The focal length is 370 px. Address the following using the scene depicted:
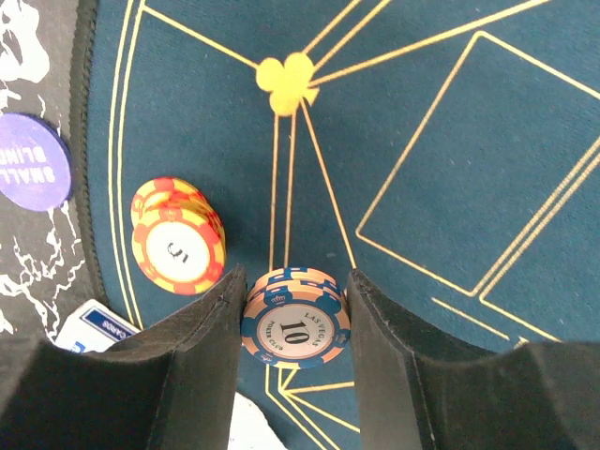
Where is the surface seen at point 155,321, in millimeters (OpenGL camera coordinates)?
(-79, -50, -199)

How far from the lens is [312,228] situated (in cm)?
16.4

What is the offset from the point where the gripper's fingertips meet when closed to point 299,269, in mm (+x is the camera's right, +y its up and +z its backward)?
(1, 5, 16)

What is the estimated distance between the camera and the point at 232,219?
169mm

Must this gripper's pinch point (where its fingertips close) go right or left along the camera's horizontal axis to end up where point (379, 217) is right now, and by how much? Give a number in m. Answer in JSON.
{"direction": "right", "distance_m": 0.035}

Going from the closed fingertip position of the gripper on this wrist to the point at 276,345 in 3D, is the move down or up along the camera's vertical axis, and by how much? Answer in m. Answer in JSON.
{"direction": "down", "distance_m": 0.024}

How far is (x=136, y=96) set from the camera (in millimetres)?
156

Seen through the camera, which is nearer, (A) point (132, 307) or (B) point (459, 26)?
(B) point (459, 26)

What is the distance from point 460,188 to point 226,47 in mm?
109

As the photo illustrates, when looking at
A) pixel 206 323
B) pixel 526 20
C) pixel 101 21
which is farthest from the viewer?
pixel 101 21

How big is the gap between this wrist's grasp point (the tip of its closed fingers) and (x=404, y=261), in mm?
50

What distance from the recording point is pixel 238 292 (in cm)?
12.5

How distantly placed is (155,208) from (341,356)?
11.5cm

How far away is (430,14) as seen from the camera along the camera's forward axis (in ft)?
0.419

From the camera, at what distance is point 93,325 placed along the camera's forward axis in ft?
0.609

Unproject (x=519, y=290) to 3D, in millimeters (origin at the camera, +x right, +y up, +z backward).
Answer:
(96, -27, -159)

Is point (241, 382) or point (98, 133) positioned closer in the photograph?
point (98, 133)

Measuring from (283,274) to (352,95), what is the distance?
0.241ft

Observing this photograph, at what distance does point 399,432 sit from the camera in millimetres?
73

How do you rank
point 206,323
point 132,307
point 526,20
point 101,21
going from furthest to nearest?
point 132,307 → point 101,21 → point 526,20 → point 206,323

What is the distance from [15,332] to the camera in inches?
9.02

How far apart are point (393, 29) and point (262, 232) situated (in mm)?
97

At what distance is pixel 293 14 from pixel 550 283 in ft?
0.497

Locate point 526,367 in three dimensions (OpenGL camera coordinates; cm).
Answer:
(2.3, -1.4, -3.8)

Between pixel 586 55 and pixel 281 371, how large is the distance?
18.9 centimetres

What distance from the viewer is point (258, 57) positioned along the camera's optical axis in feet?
0.467

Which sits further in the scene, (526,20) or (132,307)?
(132,307)
